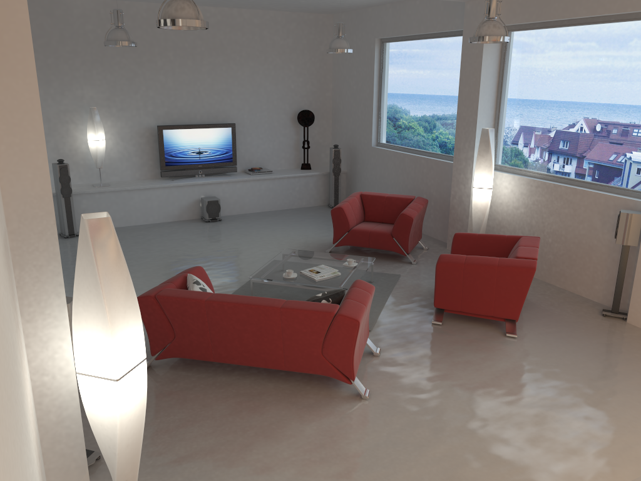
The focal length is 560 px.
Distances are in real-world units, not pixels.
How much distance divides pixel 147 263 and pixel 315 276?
260cm

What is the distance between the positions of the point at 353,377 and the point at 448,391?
0.78m

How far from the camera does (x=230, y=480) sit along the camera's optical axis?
133 inches

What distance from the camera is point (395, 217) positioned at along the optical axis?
25.9ft

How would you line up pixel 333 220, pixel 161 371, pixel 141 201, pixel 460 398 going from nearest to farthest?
1. pixel 460 398
2. pixel 161 371
3. pixel 333 220
4. pixel 141 201

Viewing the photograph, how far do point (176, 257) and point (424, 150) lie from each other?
4116mm

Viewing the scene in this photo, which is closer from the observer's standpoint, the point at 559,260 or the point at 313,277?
the point at 313,277

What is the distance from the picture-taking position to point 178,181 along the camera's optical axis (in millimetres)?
9398

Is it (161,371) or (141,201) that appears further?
(141,201)

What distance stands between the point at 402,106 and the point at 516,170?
2.67m

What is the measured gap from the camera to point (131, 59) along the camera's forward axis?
29.7 feet

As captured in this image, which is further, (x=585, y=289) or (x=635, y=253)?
(x=585, y=289)

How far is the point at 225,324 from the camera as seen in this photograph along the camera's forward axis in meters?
4.26

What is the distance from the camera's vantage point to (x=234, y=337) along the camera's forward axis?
4.30 meters

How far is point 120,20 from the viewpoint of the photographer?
6548 mm

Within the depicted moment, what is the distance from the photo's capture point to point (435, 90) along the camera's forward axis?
8.30 metres

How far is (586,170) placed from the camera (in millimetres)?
6215

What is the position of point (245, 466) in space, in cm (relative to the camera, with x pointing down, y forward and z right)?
(143, 350, -47)

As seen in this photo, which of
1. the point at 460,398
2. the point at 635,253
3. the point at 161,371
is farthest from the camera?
the point at 635,253

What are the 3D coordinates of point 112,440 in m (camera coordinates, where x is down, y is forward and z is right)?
(0.94, 2.62, -0.98)

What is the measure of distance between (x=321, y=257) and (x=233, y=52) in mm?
4951

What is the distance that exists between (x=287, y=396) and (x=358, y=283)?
111 cm

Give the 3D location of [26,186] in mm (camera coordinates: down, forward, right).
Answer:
(-241, 2470, -1308)
